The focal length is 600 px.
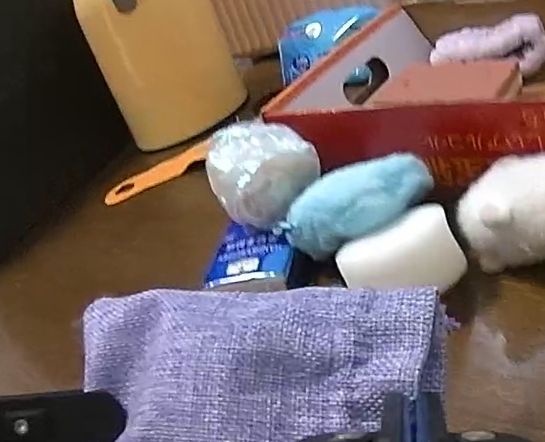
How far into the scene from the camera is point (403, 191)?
305 mm

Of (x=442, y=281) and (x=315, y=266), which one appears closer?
(x=442, y=281)

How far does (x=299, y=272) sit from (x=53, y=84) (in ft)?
1.48

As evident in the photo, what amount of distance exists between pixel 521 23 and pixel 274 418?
1.350 feet

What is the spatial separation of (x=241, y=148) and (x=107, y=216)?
262 mm

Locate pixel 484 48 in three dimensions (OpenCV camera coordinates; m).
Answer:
(0.168, -0.145, 0.457)

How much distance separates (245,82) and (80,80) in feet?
0.68

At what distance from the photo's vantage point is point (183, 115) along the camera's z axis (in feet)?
2.09

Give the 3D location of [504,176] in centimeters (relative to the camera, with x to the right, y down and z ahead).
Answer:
(11.3, -2.3, 28.0)

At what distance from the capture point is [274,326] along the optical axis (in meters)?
0.17

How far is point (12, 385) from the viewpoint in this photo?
1.321 ft

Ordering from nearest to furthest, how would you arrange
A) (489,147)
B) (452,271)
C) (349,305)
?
1. (349,305)
2. (452,271)
3. (489,147)

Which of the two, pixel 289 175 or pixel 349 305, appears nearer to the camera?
pixel 349 305

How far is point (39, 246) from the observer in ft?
1.95

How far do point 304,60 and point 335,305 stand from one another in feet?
1.63

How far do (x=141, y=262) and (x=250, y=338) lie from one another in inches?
12.11

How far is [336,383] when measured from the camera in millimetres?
156

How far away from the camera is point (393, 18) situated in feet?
1.71

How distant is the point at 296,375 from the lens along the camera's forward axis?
0.16 m

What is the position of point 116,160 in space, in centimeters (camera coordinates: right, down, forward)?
(-18.9, -7.3, 70.3)

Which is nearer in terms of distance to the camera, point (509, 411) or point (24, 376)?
point (509, 411)

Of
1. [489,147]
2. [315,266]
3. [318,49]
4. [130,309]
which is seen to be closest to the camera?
[130,309]

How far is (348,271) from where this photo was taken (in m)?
0.30
